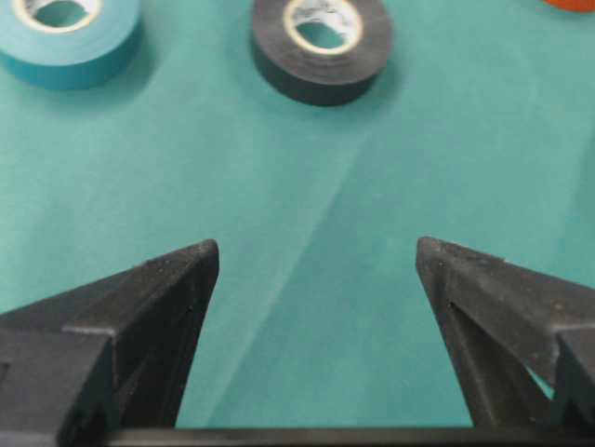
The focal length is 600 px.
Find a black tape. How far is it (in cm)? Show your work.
Location: (312, 78)
Edge pixels: (253, 52), (389, 52)
Size in pixels = 389 - 253 = 136 px
True size ≈ 6.6 cm
Depth = focal length * true size / size in pixels = 600 * 6.6 / 136 = 29.1 cm
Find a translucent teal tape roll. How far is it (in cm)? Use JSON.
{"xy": [79, 55], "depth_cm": 26.3}
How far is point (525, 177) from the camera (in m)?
0.30
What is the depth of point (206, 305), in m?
0.15
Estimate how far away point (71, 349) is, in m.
0.08
